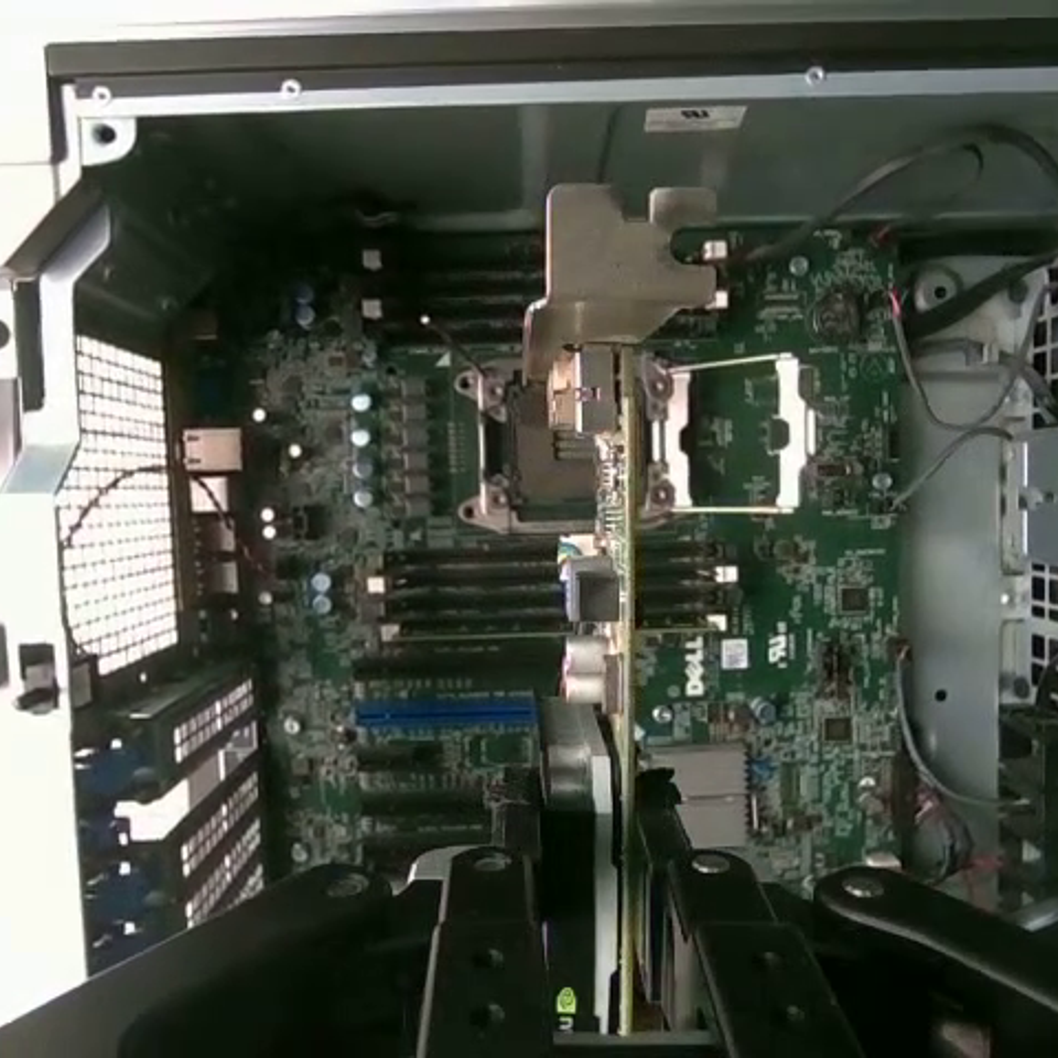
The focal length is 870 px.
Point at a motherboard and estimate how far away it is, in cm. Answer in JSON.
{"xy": [424, 501], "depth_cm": 37.5}
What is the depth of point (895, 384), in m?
0.380
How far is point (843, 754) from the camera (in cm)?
38.9
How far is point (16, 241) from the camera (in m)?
0.230
